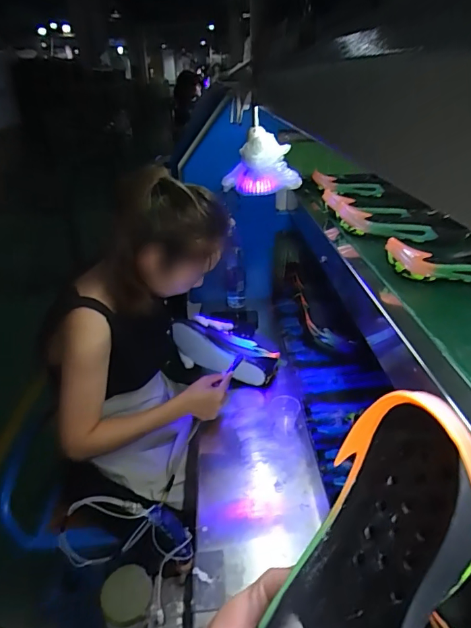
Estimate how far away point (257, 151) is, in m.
0.789
